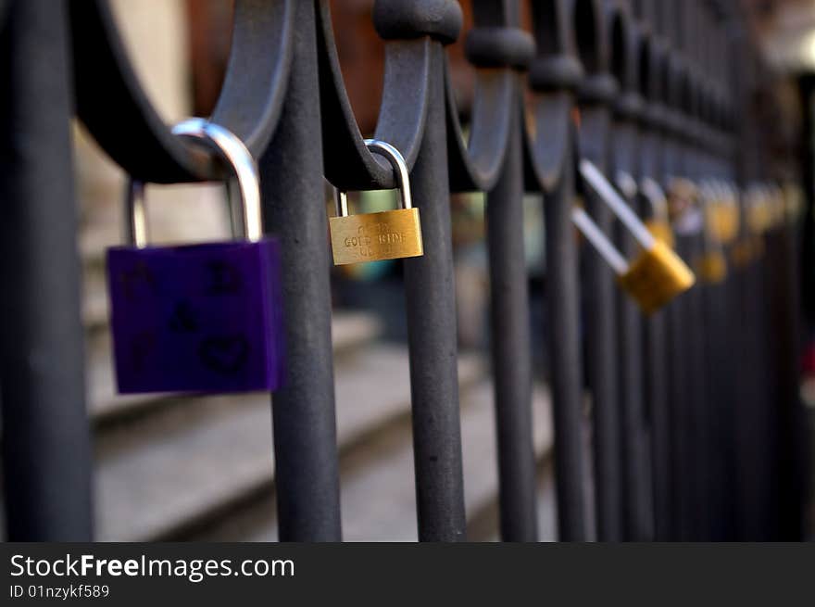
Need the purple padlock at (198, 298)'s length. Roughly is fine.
7cm
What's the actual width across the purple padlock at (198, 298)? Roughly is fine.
5cm
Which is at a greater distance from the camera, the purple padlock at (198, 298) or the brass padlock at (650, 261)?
the brass padlock
